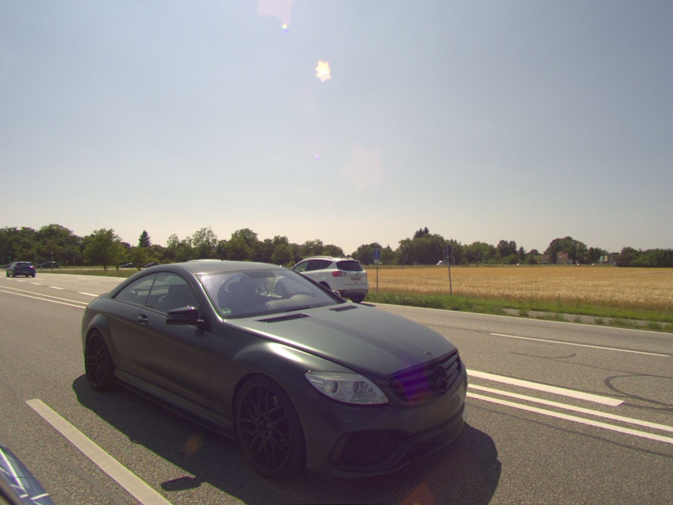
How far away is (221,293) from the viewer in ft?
17.3

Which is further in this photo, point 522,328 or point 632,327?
point 632,327

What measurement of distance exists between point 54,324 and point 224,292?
7.09 meters

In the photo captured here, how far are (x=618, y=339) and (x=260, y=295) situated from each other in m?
7.34

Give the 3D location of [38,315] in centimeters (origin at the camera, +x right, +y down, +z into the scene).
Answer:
(-802, 166, 1131)

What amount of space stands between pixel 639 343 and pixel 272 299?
23.4 ft

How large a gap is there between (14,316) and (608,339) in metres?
14.5

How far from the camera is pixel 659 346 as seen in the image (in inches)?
302

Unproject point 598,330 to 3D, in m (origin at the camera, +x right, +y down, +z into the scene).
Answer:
(5.96, 1.73, 9.52)

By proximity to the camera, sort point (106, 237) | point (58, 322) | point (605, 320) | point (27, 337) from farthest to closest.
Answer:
point (106, 237), point (605, 320), point (58, 322), point (27, 337)

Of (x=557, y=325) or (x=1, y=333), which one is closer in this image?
(x=1, y=333)

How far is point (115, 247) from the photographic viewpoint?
7295cm

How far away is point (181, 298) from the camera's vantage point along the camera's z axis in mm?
5600

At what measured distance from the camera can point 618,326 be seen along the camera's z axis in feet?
36.8

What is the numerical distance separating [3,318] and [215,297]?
933 cm

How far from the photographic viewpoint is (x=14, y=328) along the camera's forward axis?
930 centimetres

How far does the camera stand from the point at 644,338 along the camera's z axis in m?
8.55

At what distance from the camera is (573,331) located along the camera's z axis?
9393 mm

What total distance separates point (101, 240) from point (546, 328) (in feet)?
251

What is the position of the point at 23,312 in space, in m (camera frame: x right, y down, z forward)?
(-9.23, 1.72, 12.40)

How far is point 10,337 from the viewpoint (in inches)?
326

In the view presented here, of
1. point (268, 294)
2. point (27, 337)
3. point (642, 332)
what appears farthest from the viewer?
point (642, 332)
